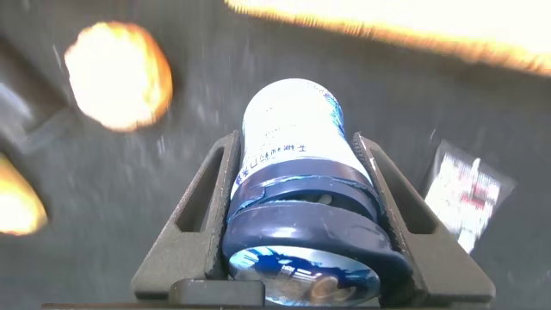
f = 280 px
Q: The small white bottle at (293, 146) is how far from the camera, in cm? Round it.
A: around 9 cm
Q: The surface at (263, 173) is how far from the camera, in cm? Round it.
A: around 8 cm
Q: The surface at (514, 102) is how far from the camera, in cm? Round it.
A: around 23 cm
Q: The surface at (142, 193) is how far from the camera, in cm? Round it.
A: around 28 cm
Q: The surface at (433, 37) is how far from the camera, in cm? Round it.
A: around 22 cm
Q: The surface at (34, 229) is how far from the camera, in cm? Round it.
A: around 31 cm
